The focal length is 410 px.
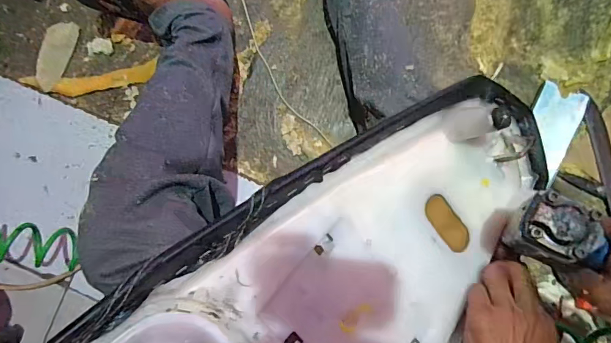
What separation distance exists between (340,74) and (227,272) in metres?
0.460

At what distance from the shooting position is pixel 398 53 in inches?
21.68

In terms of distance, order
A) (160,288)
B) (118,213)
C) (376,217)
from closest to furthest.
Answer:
(160,288), (118,213), (376,217)

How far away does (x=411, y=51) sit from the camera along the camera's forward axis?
55.6 cm

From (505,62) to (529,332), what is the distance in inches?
18.52

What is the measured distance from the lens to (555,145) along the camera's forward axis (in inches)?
26.20

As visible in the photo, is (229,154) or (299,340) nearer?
(299,340)

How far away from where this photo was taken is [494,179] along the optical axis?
429mm

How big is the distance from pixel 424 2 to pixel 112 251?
0.610 meters

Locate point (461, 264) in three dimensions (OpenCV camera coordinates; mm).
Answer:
(154, 92, 412)

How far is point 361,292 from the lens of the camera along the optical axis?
374 mm

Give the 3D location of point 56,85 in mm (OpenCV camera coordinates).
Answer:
(-437, -151, 706)

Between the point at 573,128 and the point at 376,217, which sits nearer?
the point at 376,217

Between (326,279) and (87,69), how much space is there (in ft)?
1.954

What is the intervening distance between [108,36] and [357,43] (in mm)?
435

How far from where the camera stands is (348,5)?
1.987 ft

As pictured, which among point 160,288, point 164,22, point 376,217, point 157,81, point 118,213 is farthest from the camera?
point 164,22

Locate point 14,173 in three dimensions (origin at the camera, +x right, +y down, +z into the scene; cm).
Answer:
(-48.7, 0.4, 67.5)

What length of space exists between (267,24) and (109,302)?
549mm

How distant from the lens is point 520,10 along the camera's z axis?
0.677m

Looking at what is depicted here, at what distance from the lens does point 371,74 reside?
0.574 m

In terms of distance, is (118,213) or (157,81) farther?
(157,81)

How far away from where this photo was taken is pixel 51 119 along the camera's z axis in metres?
0.699
